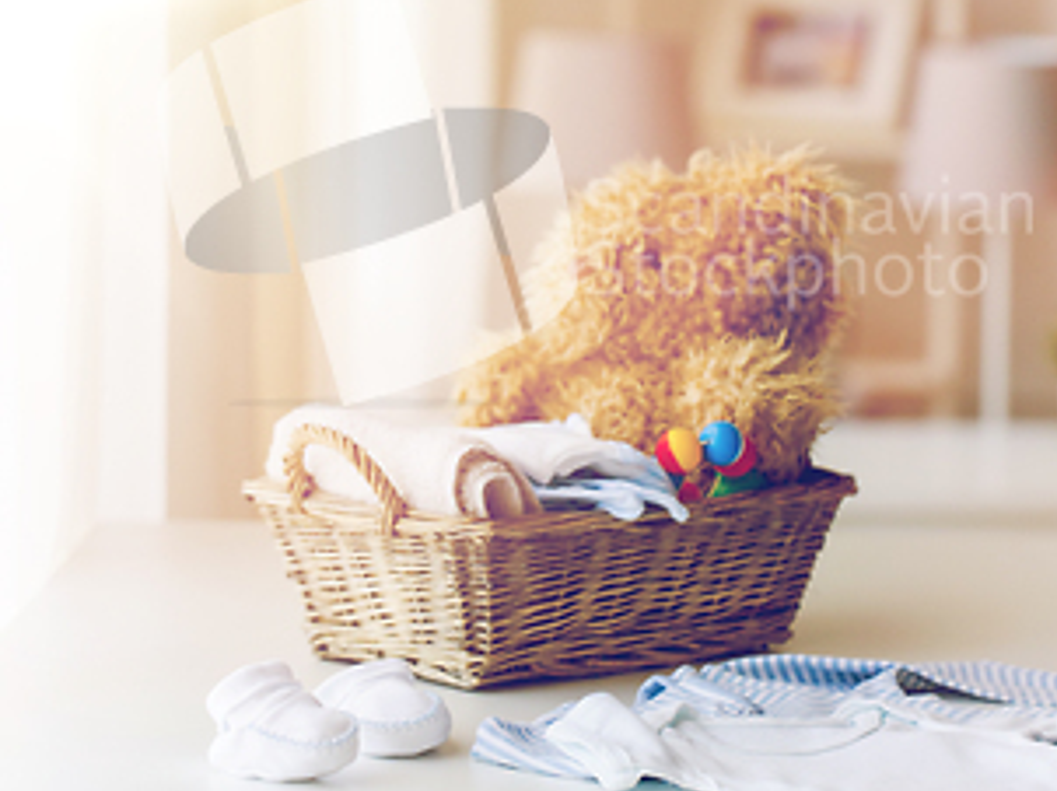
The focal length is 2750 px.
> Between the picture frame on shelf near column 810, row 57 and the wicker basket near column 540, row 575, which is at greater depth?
The picture frame on shelf
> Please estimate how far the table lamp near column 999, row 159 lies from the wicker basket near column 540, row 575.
3.5ft
